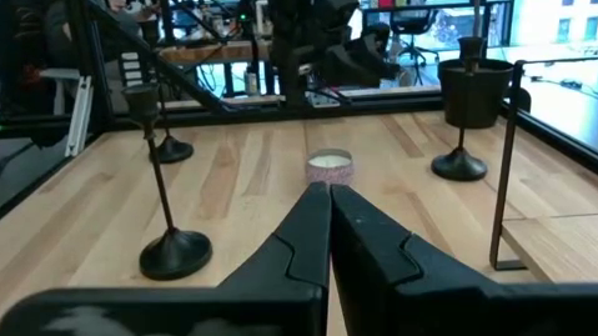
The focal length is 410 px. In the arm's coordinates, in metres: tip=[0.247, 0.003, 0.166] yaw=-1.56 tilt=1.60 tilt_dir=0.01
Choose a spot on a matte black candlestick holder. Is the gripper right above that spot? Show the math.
Matte black candlestick holder: at (176, 255)
Going straight down, the gripper lands: below the picture
Offset right in the picture ≈ -0.139 m
Offset up in the picture ≈ 0.218 m
Picture right, in the arm's axes = (cos(yaw), sin(yaw)) = (cos(-1.56), sin(-1.56)) = (0.011, -1.000)
Picture up, in the arm's axes = (-sin(yaw), cos(yaw)) = (1.000, 0.011)
Move = offset right * picture right + offset up * picture up = -0.139 * (0.011, -1.000) + 0.218 * (1.000, 0.011) = (0.216, 0.141) m
New position = tip + move = (0.247, 0.003) + (0.216, 0.141) = (0.463, 0.144) m
Length of the move = sqrt(0.216^2 + 0.141^2) = 0.258 m
Lined up (within 0.02 m)? 0.258 >= 0.02, so no
